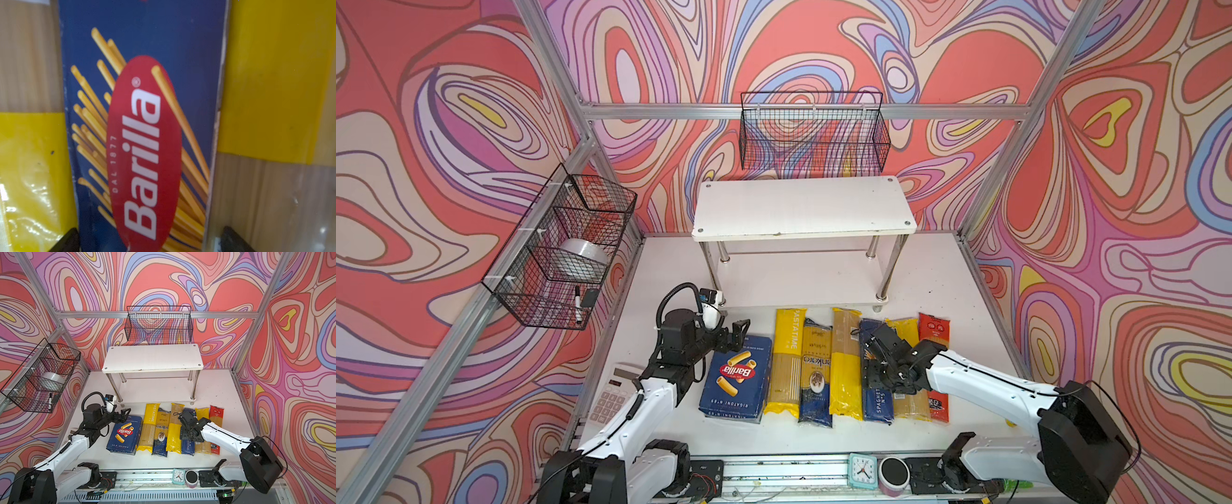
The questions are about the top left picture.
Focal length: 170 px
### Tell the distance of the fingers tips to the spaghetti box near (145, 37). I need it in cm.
9.1

